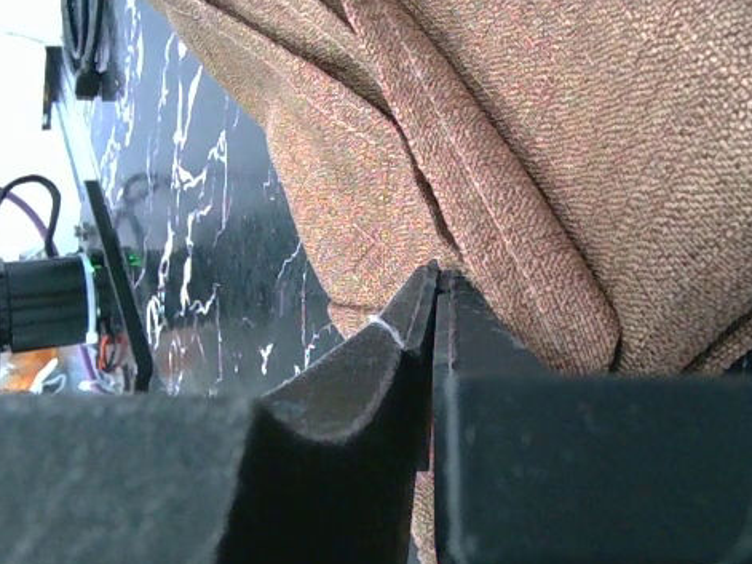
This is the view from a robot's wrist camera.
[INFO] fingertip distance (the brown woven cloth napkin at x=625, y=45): 6 centimetres
